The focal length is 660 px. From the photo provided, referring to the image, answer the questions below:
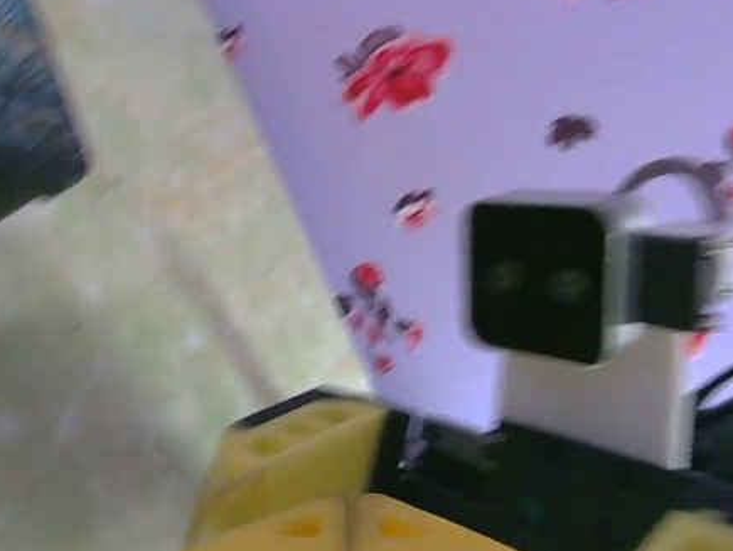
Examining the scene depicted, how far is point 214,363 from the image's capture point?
15.49 inches

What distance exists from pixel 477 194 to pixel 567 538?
52.5 cm

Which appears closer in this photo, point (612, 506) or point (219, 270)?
point (612, 506)

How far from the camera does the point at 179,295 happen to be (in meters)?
0.39

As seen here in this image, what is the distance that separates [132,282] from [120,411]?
0.08 m

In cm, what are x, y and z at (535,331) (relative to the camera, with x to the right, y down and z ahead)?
(4.4, 1.4, 17.4)

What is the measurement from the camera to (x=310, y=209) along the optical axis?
0.70 metres

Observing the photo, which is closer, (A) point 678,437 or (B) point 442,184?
(A) point 678,437

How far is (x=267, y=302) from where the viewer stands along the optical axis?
49.3 centimetres

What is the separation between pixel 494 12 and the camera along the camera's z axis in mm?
643

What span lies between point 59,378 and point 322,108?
474 millimetres

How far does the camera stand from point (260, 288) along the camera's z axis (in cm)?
49.4

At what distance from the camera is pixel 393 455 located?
0.608ft

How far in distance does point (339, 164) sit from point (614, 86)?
0.898 ft

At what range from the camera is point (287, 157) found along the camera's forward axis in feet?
2.31

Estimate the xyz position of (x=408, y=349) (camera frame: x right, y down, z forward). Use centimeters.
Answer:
(4.3, 7.7, 68.9)

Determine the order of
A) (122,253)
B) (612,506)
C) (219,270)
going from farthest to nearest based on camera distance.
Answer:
1. (219,270)
2. (122,253)
3. (612,506)

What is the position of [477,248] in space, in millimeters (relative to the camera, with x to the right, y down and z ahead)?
(30, -7, 180)

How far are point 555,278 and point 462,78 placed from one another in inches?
20.71

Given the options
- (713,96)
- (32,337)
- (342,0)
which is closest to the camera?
(32,337)

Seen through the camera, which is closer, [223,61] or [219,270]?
[219,270]

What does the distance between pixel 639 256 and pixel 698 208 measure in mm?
512

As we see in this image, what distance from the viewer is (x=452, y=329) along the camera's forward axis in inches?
26.68
